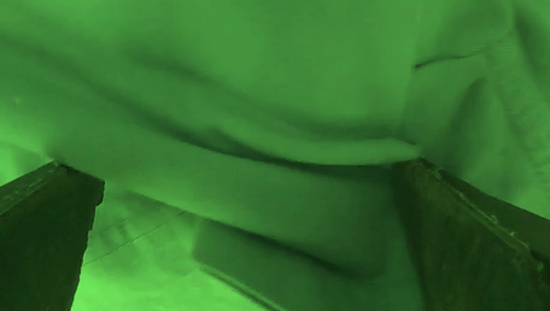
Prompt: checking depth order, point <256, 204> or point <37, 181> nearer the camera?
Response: point <37, 181>

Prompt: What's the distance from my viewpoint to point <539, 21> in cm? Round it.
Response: 12 centimeters

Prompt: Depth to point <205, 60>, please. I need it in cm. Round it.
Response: 13 centimeters

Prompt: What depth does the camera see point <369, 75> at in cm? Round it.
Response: 12 centimeters

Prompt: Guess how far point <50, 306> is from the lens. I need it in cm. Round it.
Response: 12 centimeters

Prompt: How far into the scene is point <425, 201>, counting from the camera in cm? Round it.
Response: 13 centimeters

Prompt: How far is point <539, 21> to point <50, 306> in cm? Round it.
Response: 13 centimeters

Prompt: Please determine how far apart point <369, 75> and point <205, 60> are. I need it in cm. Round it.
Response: 4 centimeters

